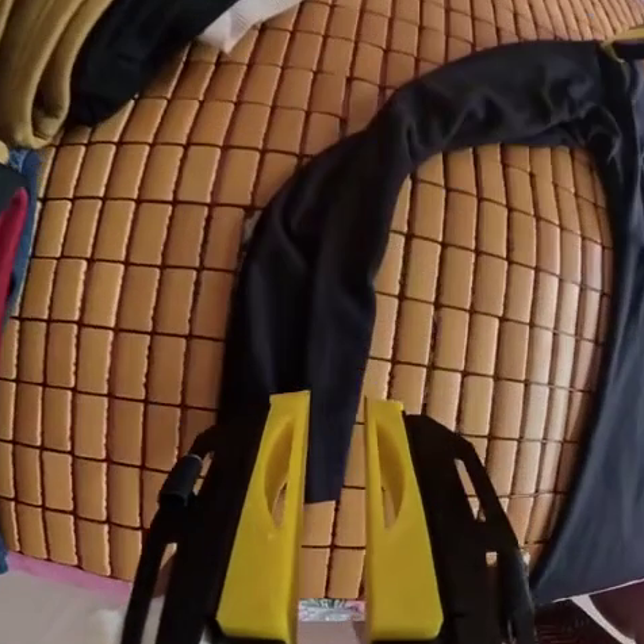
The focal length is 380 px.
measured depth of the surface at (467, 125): 0.273 m
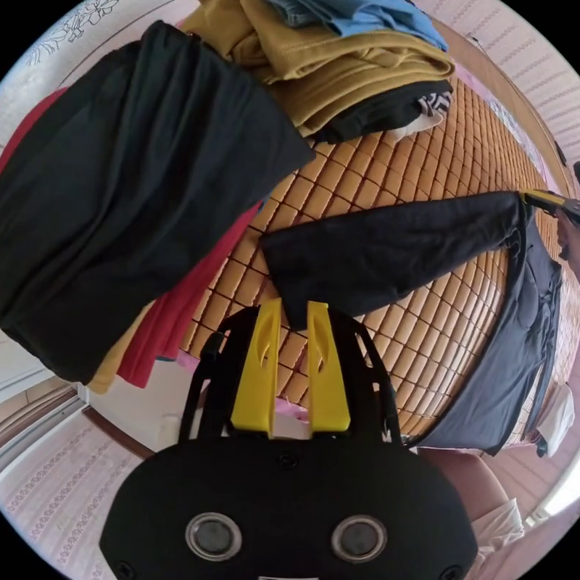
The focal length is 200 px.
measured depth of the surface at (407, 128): 0.206 m
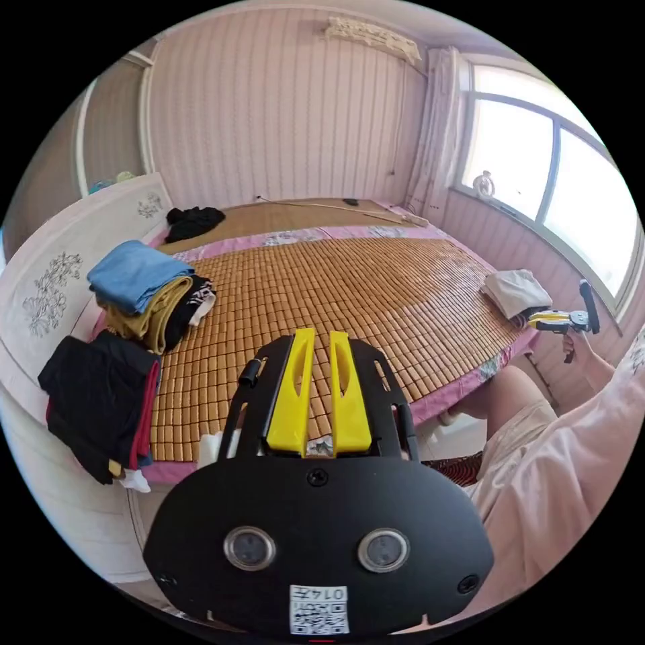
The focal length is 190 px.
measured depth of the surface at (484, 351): 0.532 m
